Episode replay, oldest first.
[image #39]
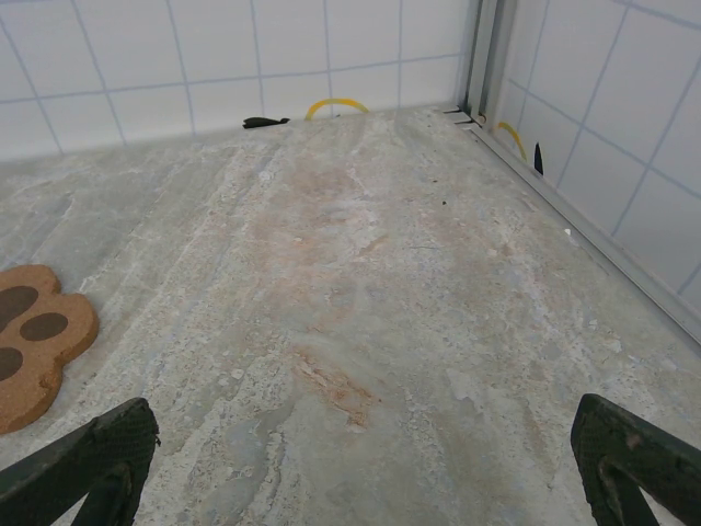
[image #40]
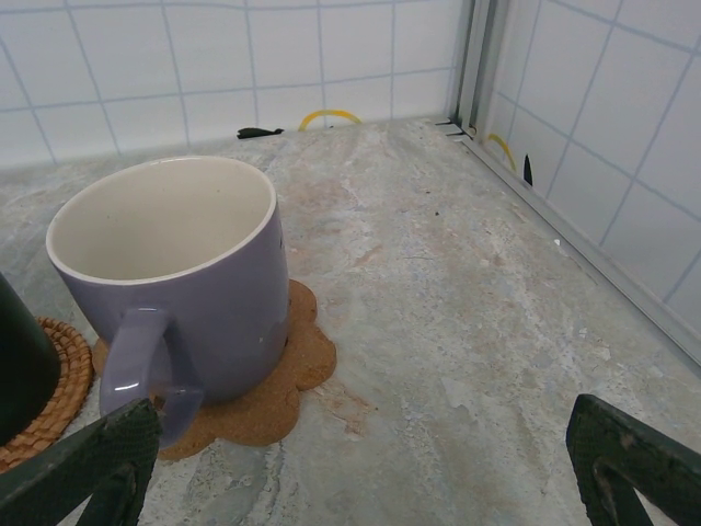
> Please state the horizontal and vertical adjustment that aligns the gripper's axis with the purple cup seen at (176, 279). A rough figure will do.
6 centimeters left, 1 centimeter up.
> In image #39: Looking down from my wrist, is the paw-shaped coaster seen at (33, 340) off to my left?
Yes.
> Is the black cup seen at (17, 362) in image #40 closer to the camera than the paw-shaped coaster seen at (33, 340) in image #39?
Yes.
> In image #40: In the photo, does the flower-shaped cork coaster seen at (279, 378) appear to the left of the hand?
Yes.
